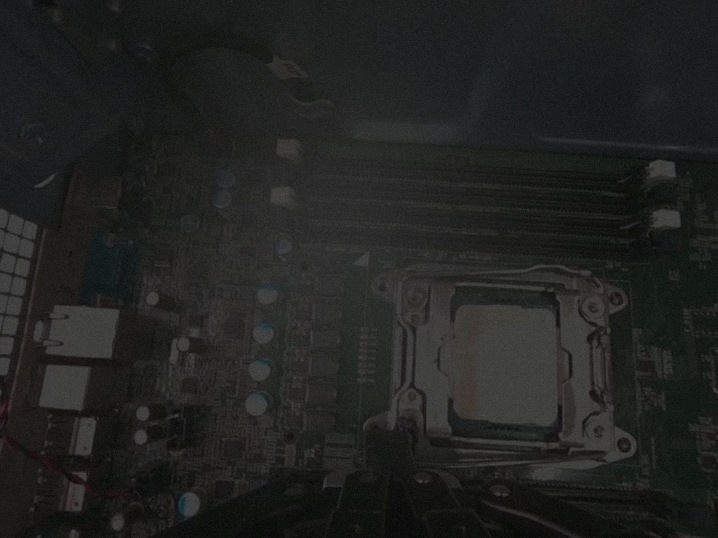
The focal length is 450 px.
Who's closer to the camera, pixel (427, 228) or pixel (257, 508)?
Pixel (257, 508) is nearer the lens.
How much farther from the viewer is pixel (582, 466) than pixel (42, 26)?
It's 57 millimetres deeper.
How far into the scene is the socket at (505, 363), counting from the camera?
Its depth is about 167 millimetres.
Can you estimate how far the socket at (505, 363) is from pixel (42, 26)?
They're about 173 millimetres apart.
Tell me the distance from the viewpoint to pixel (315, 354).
Pixel (315, 354) sits about 171 millimetres away.
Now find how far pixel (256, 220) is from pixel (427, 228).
About 72 millimetres.
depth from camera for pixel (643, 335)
About 177 millimetres.
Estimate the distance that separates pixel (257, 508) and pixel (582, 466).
~128 millimetres
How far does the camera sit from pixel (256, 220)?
That's 187 millimetres.
